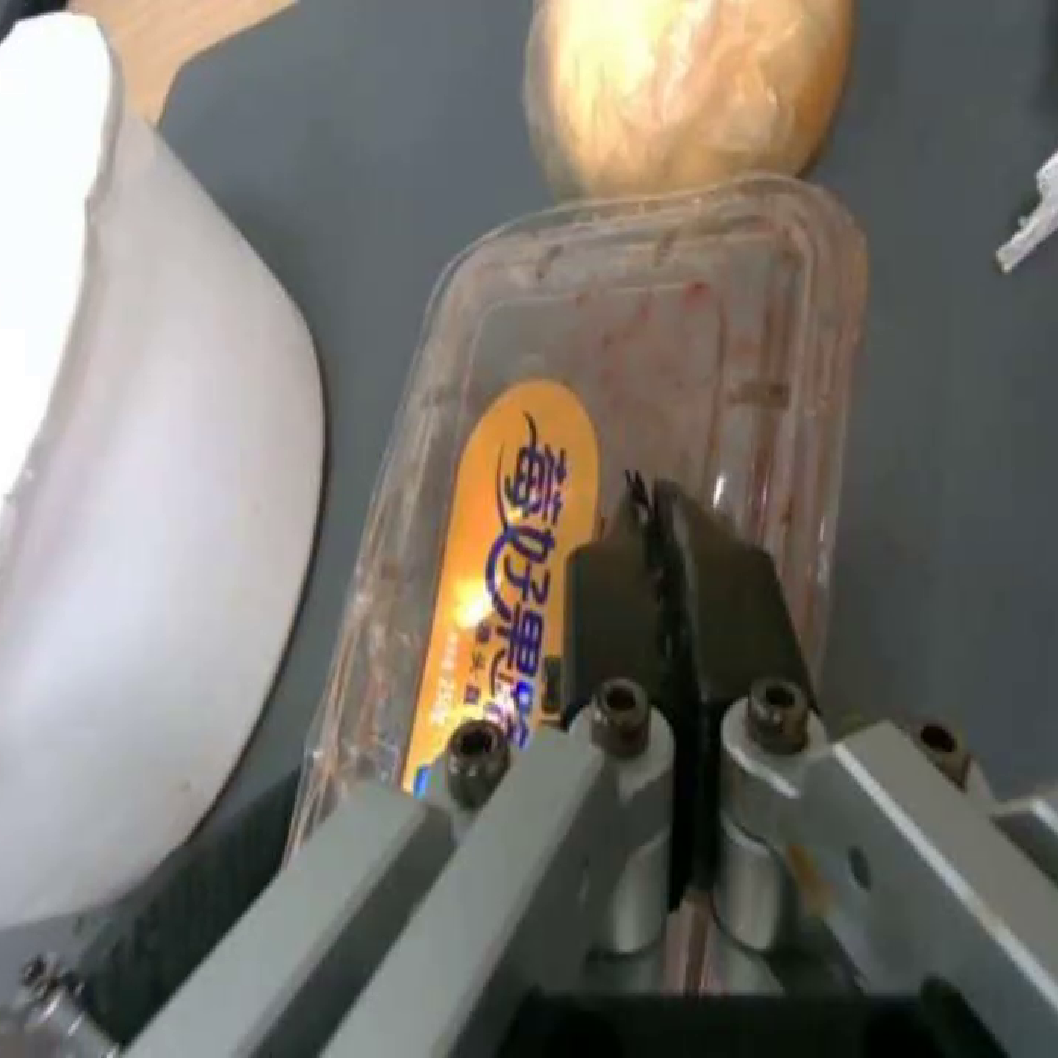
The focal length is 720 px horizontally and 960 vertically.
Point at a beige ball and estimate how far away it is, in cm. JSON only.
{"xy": [656, 97], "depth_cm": 15.8}
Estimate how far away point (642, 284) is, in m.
0.155
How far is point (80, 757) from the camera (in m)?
0.175
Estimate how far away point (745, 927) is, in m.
0.091
